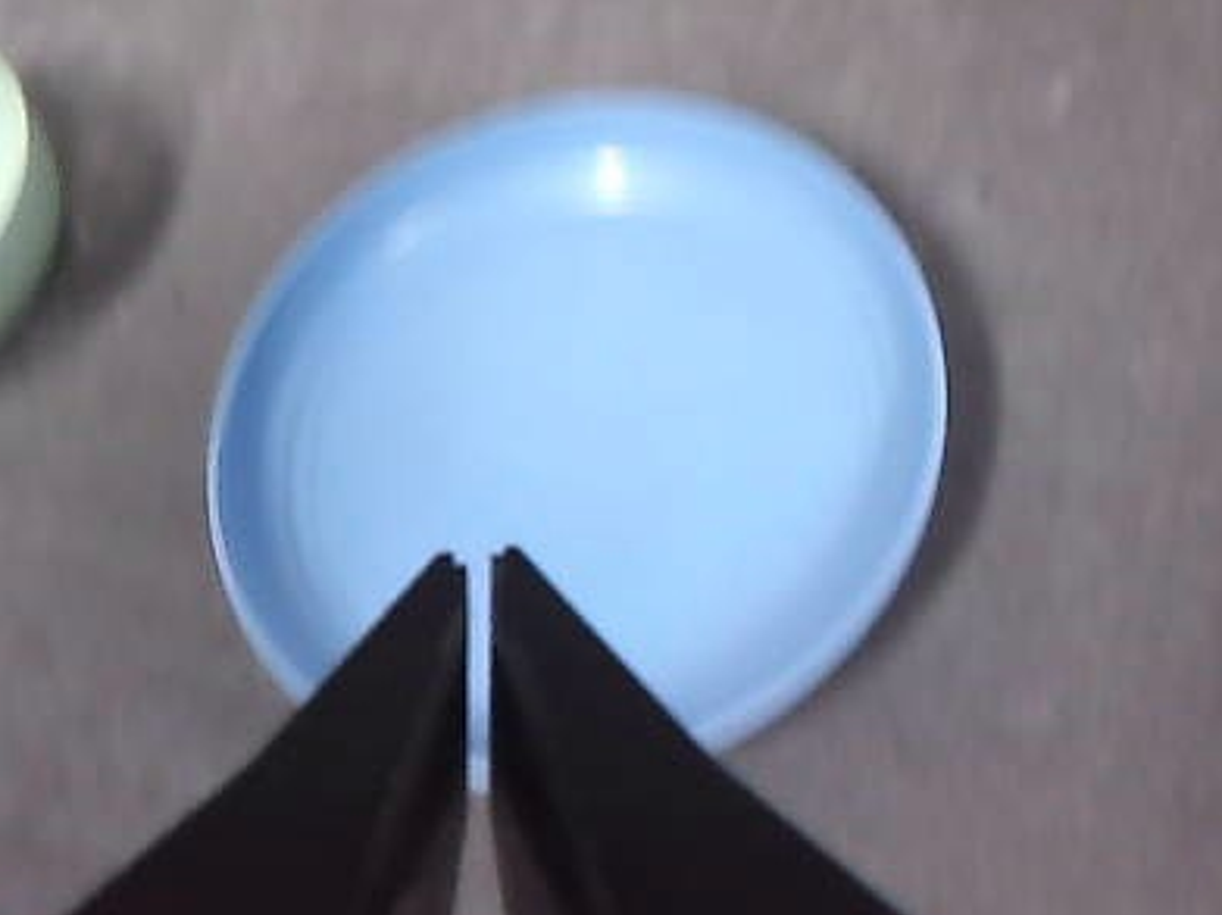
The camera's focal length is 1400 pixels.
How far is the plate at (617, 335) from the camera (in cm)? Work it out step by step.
Physical size ≈ 19.8 cm
Edge pixels: (211, 479), (946, 383)
Size in pixels = √((946 - 211)² + (479 - 383)²) = 741 px
Distance = focal length · physical size / size in pixels = 1400 · 19.8 / 741 = 37.4 cm
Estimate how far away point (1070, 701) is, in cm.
31.8
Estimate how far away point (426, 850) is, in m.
0.093
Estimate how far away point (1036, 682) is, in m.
0.323
